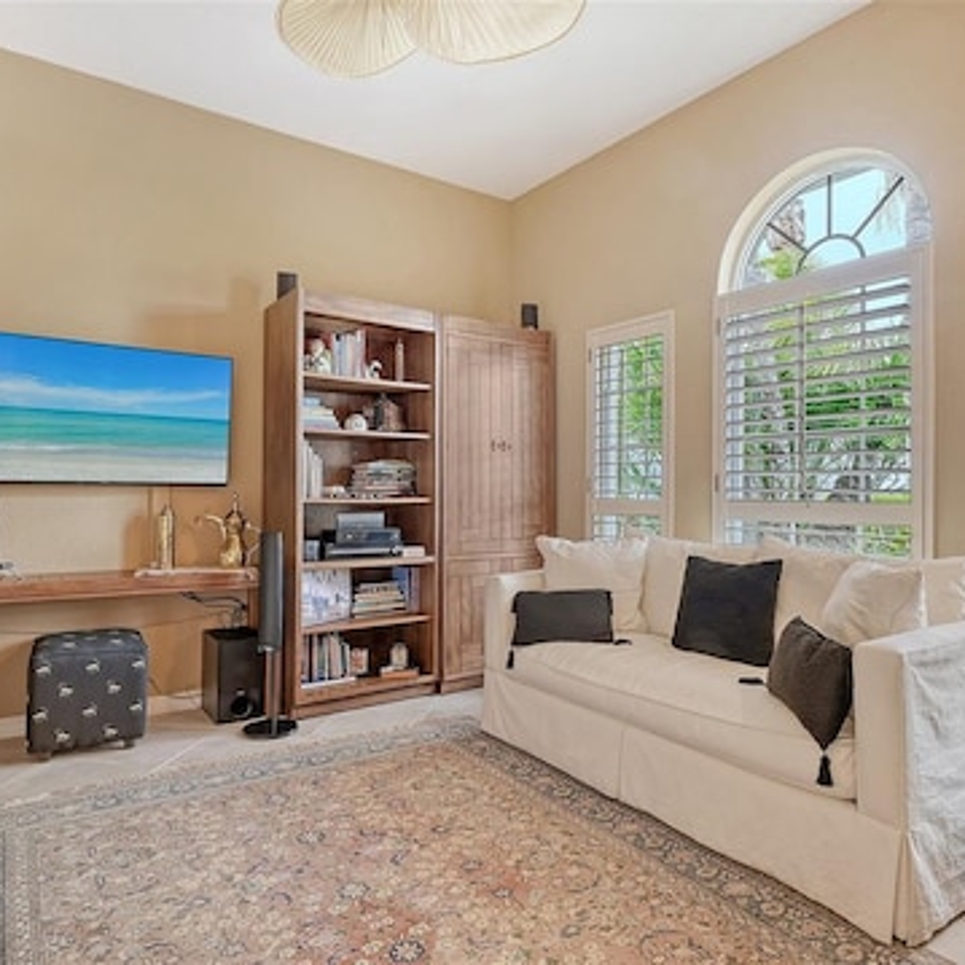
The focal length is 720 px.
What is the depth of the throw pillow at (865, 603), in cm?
225.2
